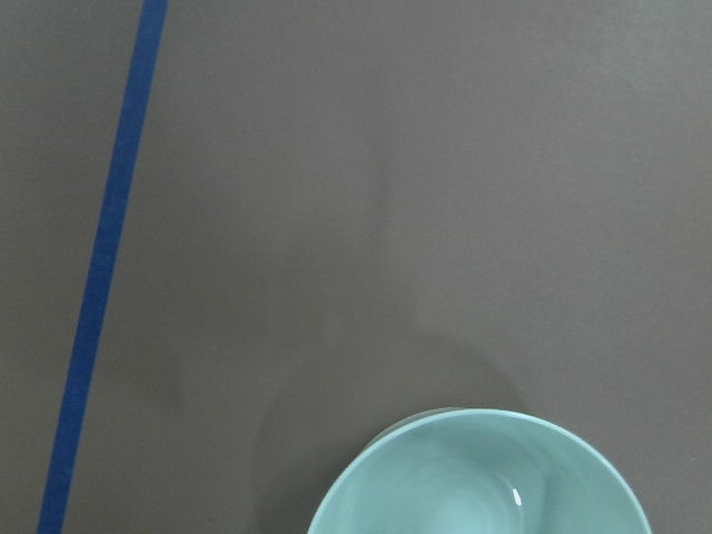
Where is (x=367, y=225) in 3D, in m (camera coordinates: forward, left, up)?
(0.214, -0.005, 0.019)

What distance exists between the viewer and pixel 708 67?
8.51 inches

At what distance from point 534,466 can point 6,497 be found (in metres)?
0.22

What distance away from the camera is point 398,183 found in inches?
8.44

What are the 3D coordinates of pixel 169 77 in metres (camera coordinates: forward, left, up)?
(0.212, 0.077, 0.079)

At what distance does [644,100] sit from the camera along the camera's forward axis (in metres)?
0.22

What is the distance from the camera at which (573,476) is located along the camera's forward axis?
19.8cm

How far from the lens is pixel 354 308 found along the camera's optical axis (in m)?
0.21

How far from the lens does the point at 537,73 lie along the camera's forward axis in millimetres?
215

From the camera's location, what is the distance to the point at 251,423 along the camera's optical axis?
0.699ft

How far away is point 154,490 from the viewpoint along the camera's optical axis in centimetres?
21.2

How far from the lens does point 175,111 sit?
212 millimetres

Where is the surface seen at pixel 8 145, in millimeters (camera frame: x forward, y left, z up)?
(211, 143, 51)

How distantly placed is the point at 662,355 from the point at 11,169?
0.919 feet

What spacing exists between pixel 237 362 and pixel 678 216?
193mm

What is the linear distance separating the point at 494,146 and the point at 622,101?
5.7cm

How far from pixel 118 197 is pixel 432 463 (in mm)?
168

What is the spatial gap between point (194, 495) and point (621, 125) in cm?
23.4
